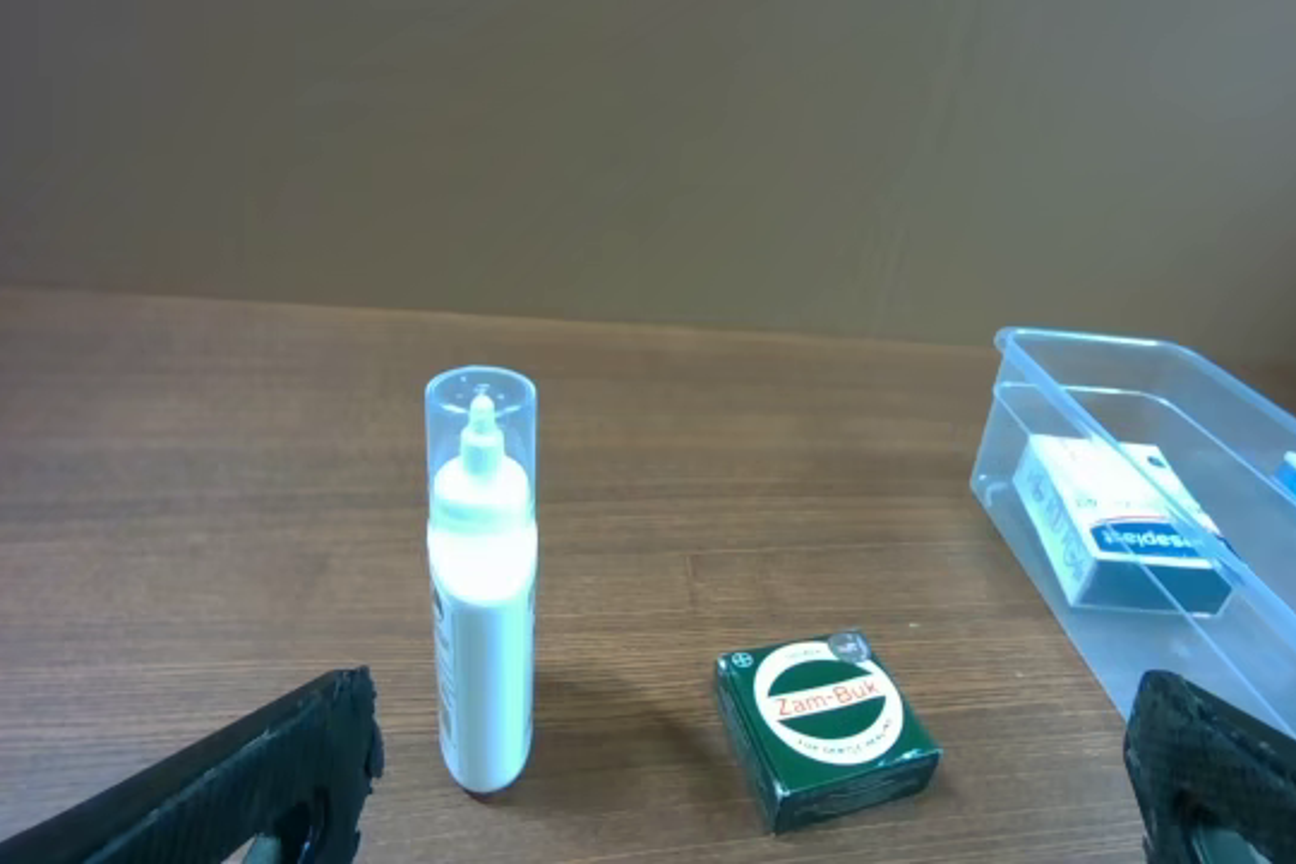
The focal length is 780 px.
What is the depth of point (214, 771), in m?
0.068
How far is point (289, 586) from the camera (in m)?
0.326
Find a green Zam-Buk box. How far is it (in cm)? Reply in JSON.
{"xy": [838, 752], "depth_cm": 26.8}
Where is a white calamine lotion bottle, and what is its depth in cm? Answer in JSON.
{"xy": [481, 397], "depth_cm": 20.6}
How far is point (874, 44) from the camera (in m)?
0.543
